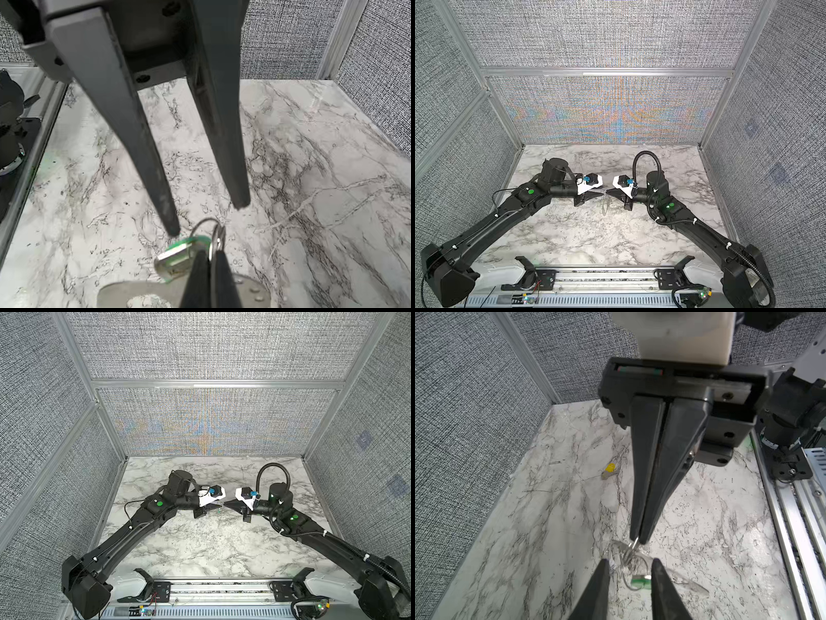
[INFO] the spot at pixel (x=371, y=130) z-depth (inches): 24.8
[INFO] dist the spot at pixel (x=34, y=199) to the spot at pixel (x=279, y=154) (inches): 16.3
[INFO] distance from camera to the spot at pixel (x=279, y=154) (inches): 21.2
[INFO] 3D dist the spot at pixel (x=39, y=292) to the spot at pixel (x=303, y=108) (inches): 23.1
